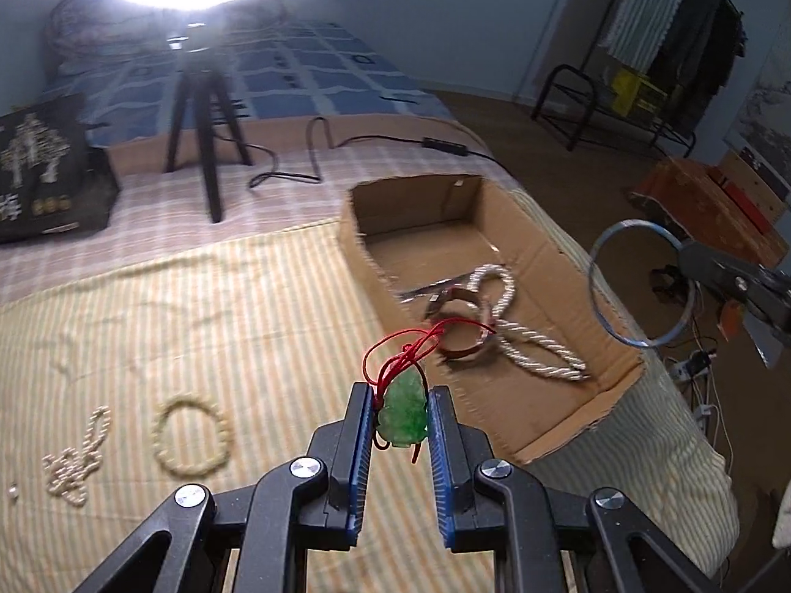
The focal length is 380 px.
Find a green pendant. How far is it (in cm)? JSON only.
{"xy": [401, 426], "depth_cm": 11.6}
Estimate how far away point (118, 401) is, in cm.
21.1
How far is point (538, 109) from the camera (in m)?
1.755
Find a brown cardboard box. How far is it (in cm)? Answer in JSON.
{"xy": [408, 233], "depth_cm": 38.1}
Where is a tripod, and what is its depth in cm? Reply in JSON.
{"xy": [200, 81], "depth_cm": 28.0}
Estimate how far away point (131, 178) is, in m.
0.362
